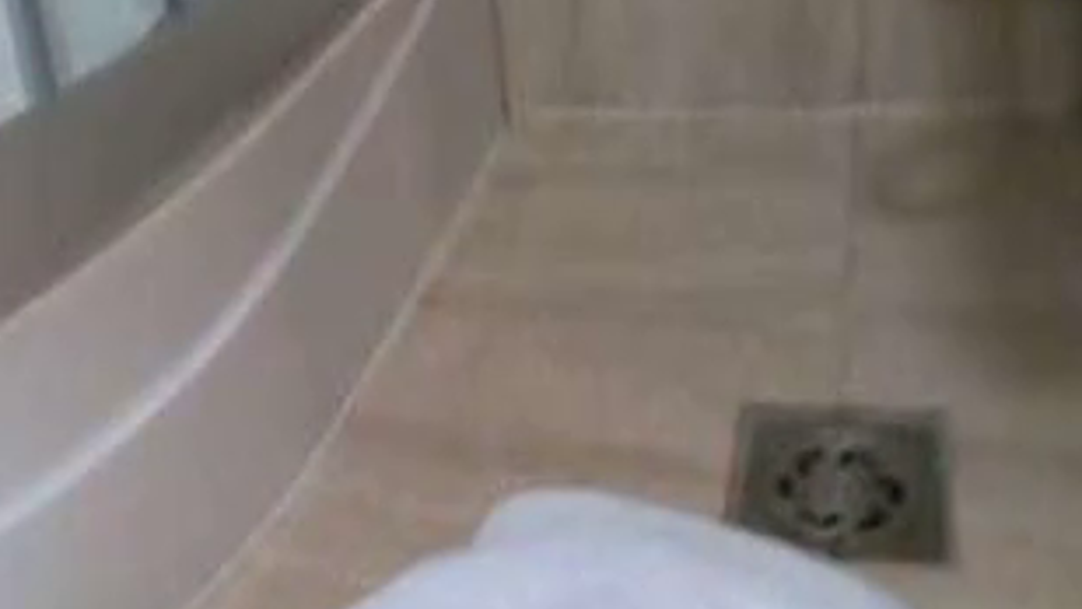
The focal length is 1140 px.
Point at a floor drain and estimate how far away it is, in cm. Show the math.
Position in the image: (842, 477)
Edges: (731, 478), (947, 487)
Span in pixels = sqrt((947 - 731)^2 + (487 - 478)^2) = 216 px
True span ≈ 10.5 cm
Depth = focal length * true span / span in pixels = 1140 * 10.5 / 216 = 55.4 cm
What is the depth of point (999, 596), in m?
0.517
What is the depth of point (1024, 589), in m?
0.519
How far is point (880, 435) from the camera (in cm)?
60.9
